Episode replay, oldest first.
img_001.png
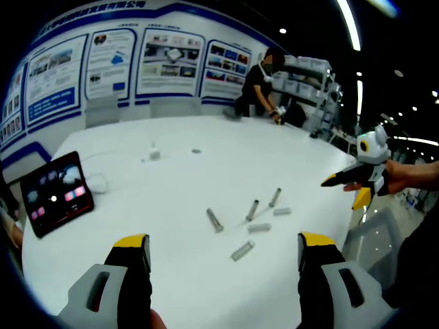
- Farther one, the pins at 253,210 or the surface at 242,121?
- The farther one is the surface at 242,121.
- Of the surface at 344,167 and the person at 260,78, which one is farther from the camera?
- I'd go with the person at 260,78.
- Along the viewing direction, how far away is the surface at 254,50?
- It's 83.2 inches away.
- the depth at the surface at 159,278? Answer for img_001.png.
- Around 6.6 inches.
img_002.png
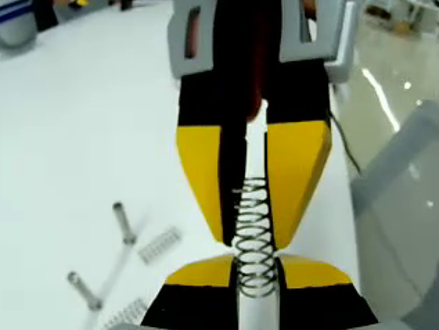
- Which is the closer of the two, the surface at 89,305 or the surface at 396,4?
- The surface at 89,305, by the look of it.
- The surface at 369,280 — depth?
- About 11.1 inches from the camera.
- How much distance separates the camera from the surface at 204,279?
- It's about 3.6 inches away.
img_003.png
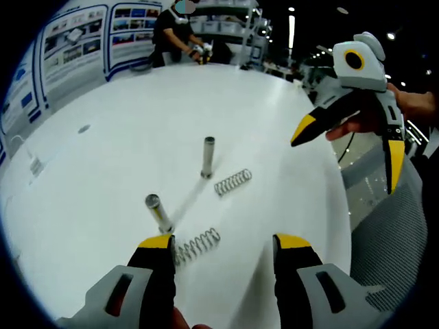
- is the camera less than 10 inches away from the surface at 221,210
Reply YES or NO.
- YES
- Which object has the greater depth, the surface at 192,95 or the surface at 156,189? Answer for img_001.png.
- The surface at 192,95 is the farther one.
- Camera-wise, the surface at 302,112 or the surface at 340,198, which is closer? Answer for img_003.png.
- It's the surface at 340,198.
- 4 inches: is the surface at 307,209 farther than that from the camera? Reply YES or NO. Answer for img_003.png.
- YES
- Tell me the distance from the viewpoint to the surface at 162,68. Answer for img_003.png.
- Depth: 33.1 inches.
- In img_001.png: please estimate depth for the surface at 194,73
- Looks like 73.2 inches.
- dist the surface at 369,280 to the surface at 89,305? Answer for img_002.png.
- Somewhere around 11.4 inches.
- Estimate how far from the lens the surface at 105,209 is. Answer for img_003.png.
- That's 5.1 inches.
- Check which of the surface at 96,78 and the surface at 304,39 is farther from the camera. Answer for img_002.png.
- The surface at 96,78 sits farther back.
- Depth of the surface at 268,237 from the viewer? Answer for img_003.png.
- Close to 5.5 inches.
